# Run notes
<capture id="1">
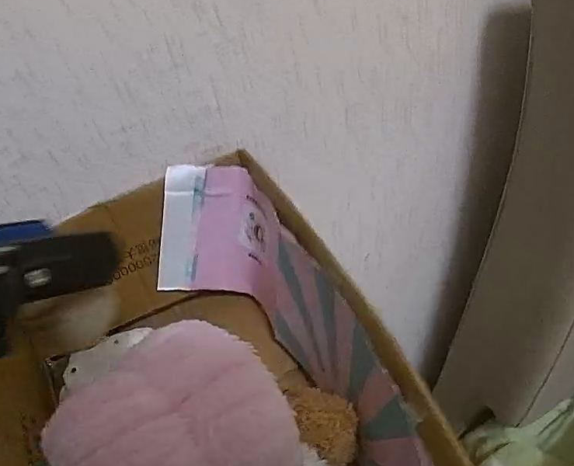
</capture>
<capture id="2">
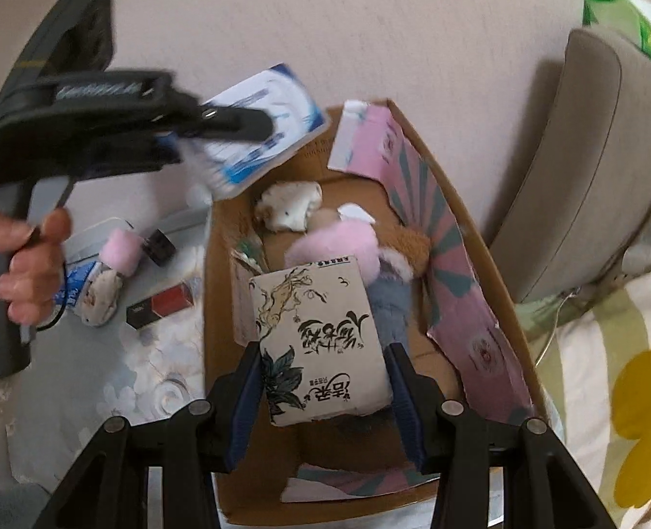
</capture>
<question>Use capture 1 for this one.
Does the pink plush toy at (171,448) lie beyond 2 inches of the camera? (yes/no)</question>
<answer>Yes.</answer>
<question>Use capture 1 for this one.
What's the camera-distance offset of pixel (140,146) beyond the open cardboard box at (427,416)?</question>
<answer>3.8 inches.</answer>
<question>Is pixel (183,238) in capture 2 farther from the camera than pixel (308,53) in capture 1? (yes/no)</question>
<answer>Yes.</answer>
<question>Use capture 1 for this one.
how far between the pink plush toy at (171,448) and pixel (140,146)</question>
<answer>7.9 inches.</answer>
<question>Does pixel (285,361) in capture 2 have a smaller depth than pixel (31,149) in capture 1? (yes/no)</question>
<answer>Yes.</answer>
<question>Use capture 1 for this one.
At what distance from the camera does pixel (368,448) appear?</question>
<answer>7.6 inches.</answer>
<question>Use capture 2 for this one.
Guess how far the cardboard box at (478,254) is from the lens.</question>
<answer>6.4 inches.</answer>
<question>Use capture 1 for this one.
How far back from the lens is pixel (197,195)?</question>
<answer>10.6 inches.</answer>
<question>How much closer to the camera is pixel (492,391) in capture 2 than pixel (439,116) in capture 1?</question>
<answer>7.7 inches.</answer>
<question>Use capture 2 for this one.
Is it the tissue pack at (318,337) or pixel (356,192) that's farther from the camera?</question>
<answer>Pixel (356,192).</answer>
